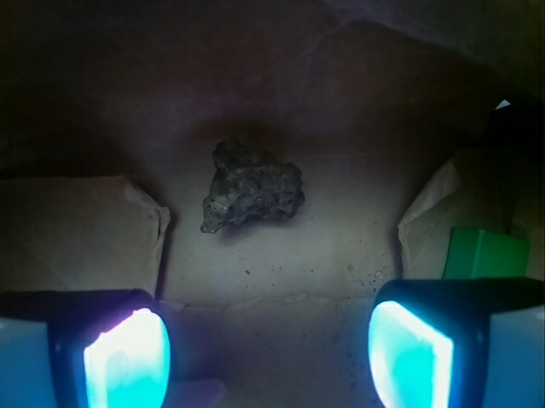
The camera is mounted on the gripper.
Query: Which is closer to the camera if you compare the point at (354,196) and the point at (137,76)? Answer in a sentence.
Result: The point at (137,76) is closer to the camera.
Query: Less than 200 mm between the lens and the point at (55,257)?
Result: yes
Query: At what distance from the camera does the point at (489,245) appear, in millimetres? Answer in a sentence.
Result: The depth is 105 mm.
